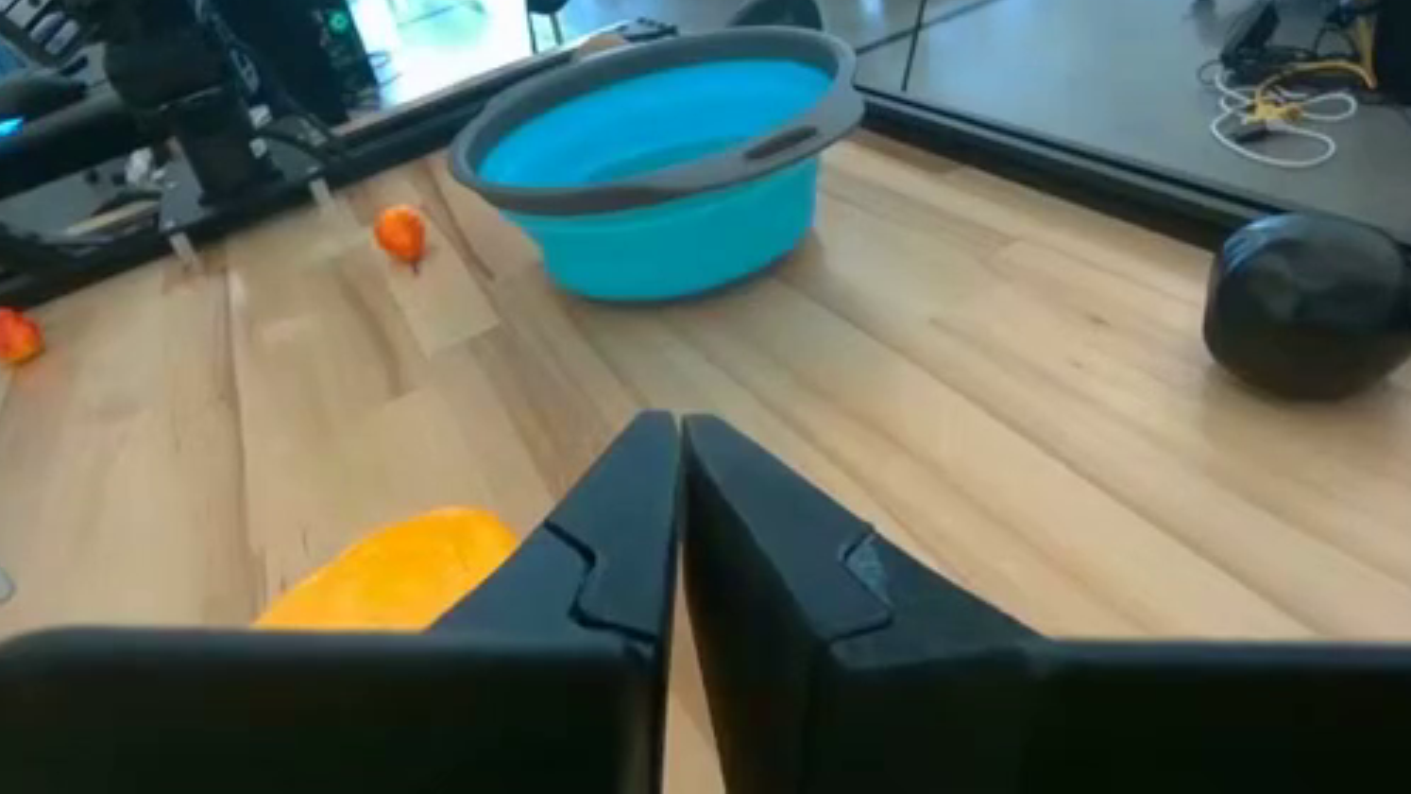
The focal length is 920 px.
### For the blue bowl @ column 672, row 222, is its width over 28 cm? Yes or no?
no

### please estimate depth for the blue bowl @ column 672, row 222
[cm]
Approximately 38.7 cm.

